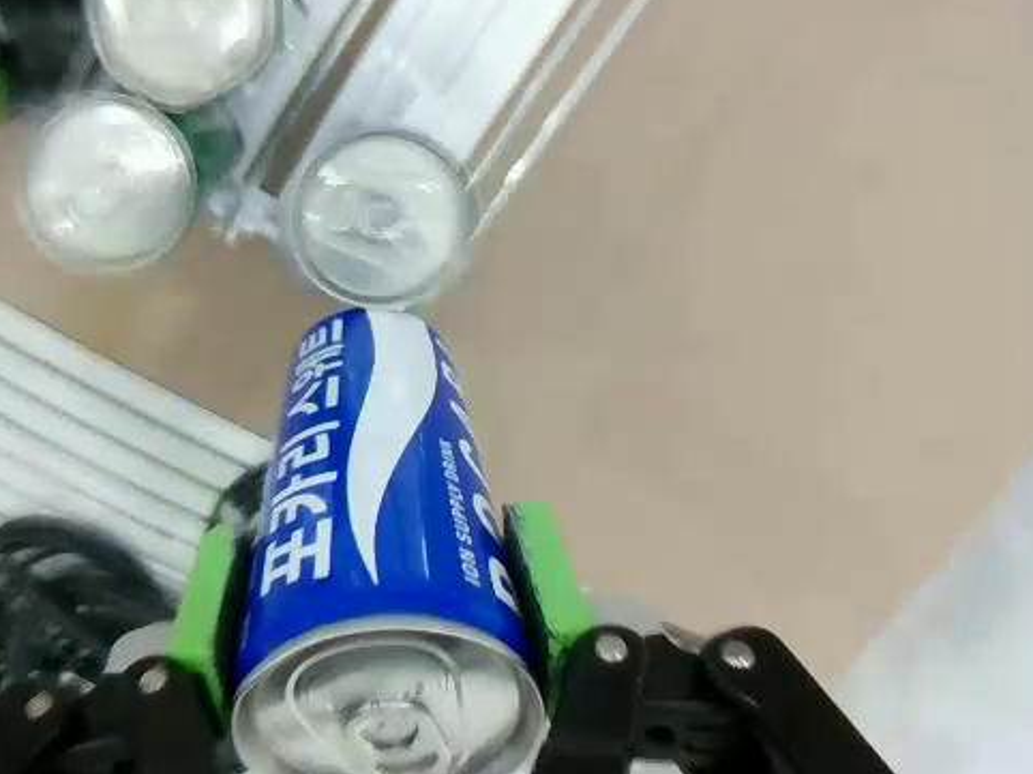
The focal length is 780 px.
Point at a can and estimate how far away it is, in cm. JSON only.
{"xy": [384, 695], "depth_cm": 10.7}
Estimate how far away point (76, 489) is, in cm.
55.4
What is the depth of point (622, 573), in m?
0.459
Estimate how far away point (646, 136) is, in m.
0.355
